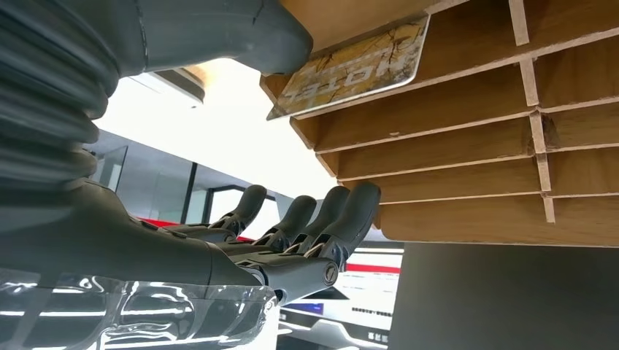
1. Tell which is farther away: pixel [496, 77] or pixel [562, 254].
Pixel [562, 254]
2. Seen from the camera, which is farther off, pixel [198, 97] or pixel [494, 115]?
Pixel [198, 97]
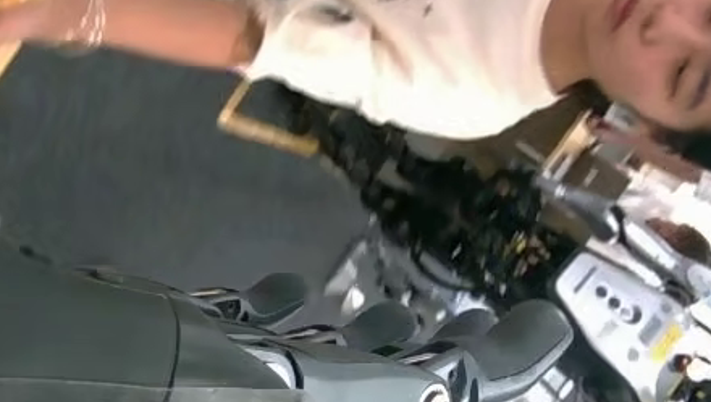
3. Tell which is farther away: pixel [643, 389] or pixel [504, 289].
Pixel [504, 289]
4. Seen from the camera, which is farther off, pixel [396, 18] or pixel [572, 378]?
Pixel [572, 378]
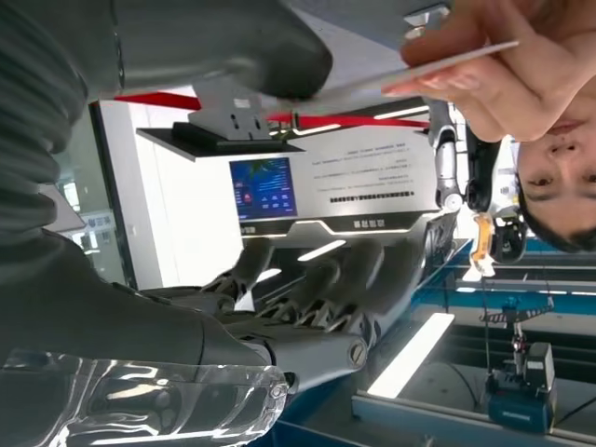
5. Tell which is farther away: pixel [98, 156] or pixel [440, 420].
Pixel [98, 156]
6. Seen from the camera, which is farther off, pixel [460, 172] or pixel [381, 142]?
Pixel [381, 142]
